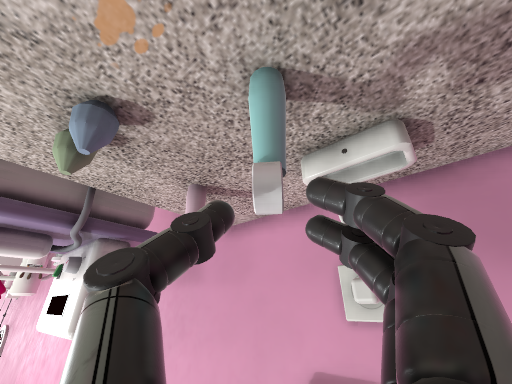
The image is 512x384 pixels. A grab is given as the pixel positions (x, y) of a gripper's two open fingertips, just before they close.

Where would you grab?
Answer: [[60, 114], [123, 130]]

